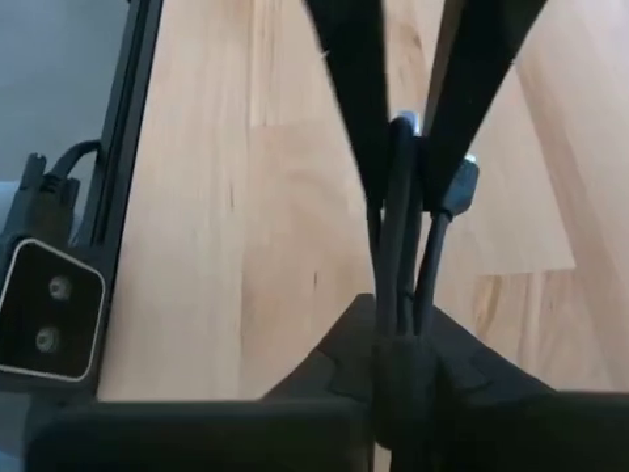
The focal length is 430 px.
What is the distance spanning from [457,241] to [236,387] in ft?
0.350

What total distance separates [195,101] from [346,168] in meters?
0.092

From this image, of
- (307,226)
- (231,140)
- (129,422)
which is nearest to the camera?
(129,422)

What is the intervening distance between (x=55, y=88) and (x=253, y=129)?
4.953ft

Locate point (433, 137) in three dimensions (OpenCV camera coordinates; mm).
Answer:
(23, -19, 80)

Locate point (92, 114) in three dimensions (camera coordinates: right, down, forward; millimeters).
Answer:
(-678, -372, 1356)

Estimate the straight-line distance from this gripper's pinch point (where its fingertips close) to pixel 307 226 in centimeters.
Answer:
8.8

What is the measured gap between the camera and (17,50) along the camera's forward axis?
152.9cm

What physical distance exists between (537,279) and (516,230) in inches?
0.90

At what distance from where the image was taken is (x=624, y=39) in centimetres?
20.9

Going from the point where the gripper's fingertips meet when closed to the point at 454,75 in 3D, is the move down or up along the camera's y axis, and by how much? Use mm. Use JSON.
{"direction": "up", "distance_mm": 47}

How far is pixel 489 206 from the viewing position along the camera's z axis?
18.1 centimetres

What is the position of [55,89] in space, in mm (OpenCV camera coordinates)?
(-827, -469, 1424)

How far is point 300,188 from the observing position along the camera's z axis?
198 millimetres

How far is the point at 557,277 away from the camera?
0.164 metres

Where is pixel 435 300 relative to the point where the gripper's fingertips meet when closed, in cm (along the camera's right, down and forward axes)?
(3.0, 0.7, 5.9)

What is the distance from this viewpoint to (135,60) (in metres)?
0.249

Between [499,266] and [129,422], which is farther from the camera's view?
[499,266]

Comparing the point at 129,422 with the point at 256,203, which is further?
the point at 256,203

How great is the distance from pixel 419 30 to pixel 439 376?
21.3 centimetres

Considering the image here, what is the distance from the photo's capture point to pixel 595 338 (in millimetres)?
152

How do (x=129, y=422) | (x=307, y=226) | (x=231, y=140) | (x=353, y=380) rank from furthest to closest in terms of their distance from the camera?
1. (x=231, y=140)
2. (x=307, y=226)
3. (x=353, y=380)
4. (x=129, y=422)

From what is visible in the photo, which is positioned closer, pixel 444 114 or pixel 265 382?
pixel 444 114

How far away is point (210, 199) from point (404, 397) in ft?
0.493

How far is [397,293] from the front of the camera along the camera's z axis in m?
0.084

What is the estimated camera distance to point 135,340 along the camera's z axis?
0.179 meters

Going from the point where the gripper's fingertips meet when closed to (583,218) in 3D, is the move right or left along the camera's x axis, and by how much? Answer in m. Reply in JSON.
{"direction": "right", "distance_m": 0.096}
